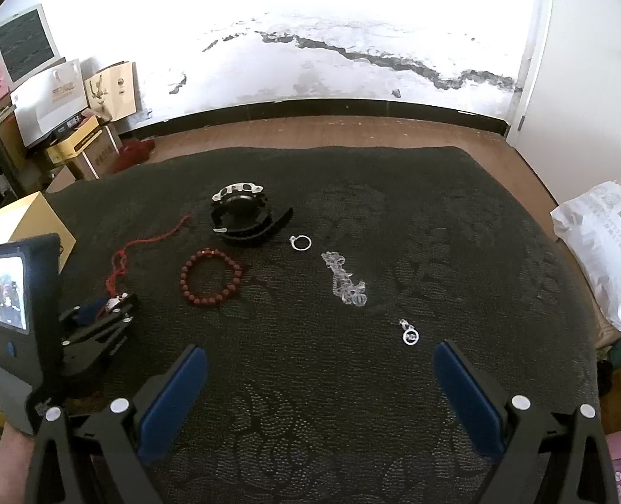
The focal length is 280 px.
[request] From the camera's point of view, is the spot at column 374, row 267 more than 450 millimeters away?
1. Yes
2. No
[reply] 2
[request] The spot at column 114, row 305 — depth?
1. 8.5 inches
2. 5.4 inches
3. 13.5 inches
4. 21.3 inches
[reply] 1
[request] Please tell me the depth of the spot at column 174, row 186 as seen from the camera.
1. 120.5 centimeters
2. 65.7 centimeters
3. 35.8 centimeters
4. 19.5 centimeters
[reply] 3
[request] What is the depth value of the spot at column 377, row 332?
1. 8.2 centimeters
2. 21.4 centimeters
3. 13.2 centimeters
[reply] 2
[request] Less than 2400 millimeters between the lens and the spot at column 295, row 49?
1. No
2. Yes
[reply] 2
